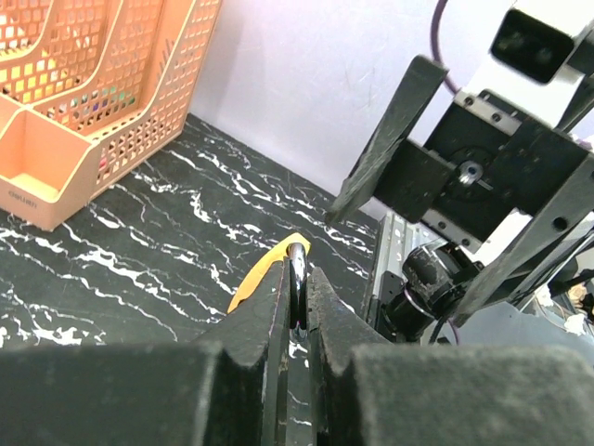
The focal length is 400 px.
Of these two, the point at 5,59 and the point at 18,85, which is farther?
the point at 18,85

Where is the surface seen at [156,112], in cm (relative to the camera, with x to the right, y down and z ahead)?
(-19.5, -15.3, 56.2)

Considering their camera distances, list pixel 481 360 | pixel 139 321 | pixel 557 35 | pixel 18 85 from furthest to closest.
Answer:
pixel 18 85 → pixel 139 321 → pixel 557 35 → pixel 481 360

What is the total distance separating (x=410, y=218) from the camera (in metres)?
0.29

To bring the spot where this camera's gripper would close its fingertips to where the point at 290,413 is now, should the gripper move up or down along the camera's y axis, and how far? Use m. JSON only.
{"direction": "down", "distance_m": 0.174}

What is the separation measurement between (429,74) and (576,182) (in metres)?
0.10

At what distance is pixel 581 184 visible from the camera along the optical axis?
21.5 centimetres

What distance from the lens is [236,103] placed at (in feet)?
2.51

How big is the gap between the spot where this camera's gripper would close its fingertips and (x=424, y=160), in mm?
159

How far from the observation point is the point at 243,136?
781 millimetres

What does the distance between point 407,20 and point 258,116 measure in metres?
0.31

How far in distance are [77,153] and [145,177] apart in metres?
0.13

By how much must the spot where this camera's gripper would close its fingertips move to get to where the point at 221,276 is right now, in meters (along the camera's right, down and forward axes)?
(-0.094, 0.047, 0.349)

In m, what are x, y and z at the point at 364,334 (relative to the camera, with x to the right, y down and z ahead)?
(0.014, 0.023, 0.083)

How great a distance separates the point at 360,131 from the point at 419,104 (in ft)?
1.64

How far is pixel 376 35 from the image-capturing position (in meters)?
0.65

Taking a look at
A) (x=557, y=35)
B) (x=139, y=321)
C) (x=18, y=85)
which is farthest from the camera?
(x=18, y=85)

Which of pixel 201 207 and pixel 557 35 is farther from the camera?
pixel 201 207

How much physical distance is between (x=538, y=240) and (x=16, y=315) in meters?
0.41

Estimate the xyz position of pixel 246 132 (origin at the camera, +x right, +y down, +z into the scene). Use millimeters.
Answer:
(-98, -175, 783)

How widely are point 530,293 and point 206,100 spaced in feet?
2.41

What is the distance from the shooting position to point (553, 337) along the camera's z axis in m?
0.75

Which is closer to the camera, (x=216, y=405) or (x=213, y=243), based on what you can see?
(x=216, y=405)

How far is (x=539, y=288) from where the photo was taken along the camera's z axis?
76.4cm

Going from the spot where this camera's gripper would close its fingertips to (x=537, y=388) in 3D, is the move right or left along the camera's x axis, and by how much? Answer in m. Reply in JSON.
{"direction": "right", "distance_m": 0.019}

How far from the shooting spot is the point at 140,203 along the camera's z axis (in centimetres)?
53.0

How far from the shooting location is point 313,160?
78.5 centimetres
